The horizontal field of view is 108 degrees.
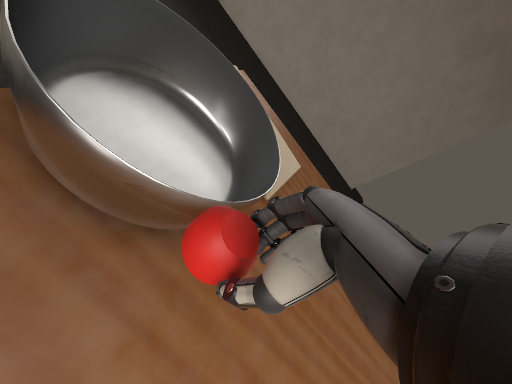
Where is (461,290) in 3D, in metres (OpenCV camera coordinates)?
(0.039, 0.019, 0.036)

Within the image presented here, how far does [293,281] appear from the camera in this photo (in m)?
0.077

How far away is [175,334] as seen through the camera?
0.251m

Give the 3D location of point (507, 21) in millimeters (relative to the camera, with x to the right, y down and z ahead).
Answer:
(3829, -2596, 2852)

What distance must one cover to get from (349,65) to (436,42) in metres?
1.331

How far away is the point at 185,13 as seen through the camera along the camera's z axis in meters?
2.583

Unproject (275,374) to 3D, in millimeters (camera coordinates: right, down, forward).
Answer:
(34, 319, 328)

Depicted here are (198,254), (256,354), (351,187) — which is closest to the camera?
(198,254)

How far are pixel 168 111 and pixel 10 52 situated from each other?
27.7cm

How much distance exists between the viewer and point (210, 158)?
44.1cm

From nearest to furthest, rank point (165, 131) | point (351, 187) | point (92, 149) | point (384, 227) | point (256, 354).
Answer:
point (384, 227)
point (92, 149)
point (256, 354)
point (165, 131)
point (351, 187)

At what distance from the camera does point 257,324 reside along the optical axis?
344mm

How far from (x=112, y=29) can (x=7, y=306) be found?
15.71 inches

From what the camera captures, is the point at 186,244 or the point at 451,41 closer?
the point at 186,244

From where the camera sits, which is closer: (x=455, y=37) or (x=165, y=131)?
(x=165, y=131)

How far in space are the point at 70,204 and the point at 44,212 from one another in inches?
0.91

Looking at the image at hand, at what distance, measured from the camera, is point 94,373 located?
190mm

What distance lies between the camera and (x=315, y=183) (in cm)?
87.0

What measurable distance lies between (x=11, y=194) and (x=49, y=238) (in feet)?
0.197

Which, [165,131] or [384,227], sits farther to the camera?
[165,131]

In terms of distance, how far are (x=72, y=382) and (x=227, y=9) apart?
5483 mm

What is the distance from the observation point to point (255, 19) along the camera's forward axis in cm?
384.7

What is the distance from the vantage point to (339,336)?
0.504m
